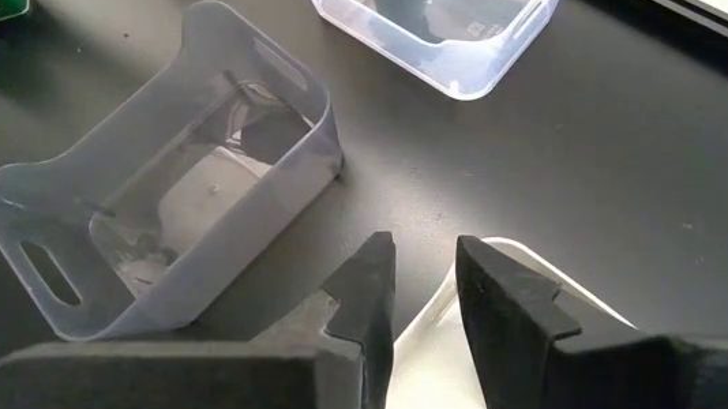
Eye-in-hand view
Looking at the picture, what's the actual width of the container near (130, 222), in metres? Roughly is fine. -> 0.14 metres.
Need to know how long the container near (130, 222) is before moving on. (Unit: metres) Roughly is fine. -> 0.20 metres.
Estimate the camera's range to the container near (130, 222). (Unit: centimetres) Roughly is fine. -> 34 centimetres.
